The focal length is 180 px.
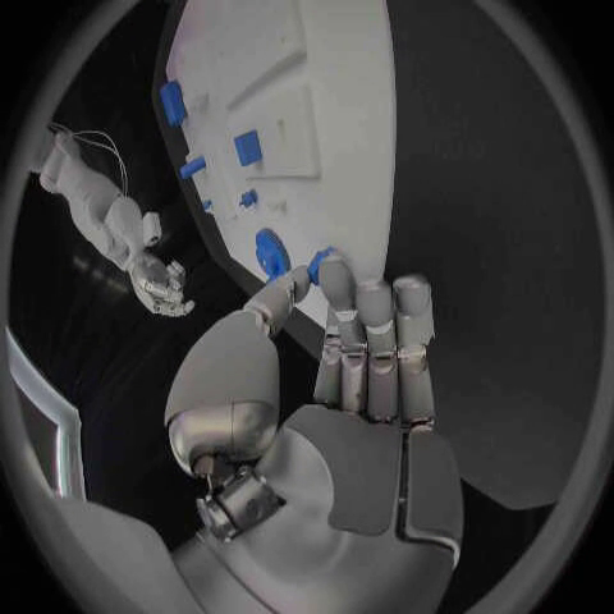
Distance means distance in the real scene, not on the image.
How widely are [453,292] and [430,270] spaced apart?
2.1 centimetres

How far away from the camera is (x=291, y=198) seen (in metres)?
0.148

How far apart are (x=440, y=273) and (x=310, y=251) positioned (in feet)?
0.390

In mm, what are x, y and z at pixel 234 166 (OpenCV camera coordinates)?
(-90, -134, 173)

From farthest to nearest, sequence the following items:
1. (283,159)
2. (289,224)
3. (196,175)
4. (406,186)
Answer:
(196,175)
(289,224)
(283,159)
(406,186)

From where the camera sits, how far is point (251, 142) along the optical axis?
114 mm

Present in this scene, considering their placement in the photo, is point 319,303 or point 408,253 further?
point 319,303

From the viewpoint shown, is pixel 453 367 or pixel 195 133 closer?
pixel 453 367

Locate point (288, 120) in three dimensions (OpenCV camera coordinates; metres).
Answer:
(-0.015, -0.104, 0.096)

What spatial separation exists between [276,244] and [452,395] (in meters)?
0.236

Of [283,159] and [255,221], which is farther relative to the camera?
[255,221]

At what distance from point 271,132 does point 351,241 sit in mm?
94

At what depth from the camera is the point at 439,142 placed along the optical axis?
60 mm

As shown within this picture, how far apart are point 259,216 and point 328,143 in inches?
5.18

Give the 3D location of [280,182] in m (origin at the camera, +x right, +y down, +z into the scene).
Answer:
(-0.027, -0.091, 0.144)

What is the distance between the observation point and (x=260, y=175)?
0.147 meters

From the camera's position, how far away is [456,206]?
0.071 m

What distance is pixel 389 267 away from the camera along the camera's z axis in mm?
127

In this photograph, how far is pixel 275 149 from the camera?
116mm

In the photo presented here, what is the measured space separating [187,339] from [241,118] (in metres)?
0.971

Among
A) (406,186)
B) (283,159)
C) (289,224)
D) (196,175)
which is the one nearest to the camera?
(406,186)

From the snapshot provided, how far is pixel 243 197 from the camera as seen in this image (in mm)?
175

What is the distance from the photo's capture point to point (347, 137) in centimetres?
8.7
